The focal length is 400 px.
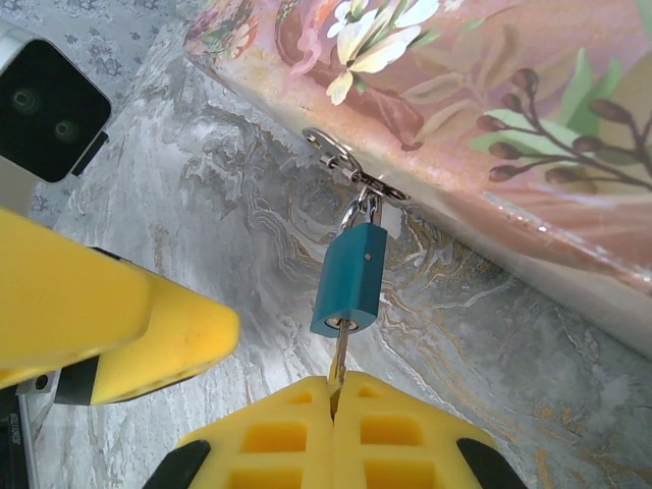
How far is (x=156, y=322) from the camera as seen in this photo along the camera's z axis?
0.15 meters

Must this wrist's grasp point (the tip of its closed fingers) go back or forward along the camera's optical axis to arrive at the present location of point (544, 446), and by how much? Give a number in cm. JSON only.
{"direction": "forward", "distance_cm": 2.2}

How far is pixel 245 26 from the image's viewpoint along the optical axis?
0.14m

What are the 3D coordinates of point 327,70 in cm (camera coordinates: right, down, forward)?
(0.0, -4.1, 9.4)

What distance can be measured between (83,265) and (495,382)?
0.12 m

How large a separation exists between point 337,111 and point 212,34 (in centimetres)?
9.9

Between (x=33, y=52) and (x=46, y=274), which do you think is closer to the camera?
(x=46, y=274)

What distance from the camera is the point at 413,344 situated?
152 millimetres

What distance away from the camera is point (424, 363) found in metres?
0.15

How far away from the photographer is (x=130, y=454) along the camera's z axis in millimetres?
246

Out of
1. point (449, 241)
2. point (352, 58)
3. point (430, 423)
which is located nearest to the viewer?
point (430, 423)

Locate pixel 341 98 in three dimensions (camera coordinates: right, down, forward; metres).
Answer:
(0.003, -0.032, 0.087)

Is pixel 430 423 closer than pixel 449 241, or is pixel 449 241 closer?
pixel 430 423

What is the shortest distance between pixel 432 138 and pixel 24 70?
146 mm

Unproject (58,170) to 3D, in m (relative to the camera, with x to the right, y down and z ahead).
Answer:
(-0.108, -0.030, 0.159)

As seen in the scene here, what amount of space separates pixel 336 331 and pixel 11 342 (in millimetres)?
68

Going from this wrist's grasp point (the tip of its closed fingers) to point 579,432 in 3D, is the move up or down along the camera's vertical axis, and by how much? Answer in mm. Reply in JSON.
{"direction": "down", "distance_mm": 18}

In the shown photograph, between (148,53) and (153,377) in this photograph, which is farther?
(148,53)

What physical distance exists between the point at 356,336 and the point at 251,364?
66mm

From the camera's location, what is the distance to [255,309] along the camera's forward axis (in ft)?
0.72

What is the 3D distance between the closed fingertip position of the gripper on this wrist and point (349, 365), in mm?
76

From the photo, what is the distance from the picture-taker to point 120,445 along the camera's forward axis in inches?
10.07

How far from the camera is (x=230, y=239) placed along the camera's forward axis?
257 mm

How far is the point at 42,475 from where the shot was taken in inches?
12.27

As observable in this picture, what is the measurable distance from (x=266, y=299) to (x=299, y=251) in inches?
1.25

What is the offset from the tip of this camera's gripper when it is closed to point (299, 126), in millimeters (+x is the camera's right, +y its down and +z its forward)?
(-8, -66, 8)

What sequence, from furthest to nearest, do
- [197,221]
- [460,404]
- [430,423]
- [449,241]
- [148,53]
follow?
[148,53], [197,221], [449,241], [460,404], [430,423]
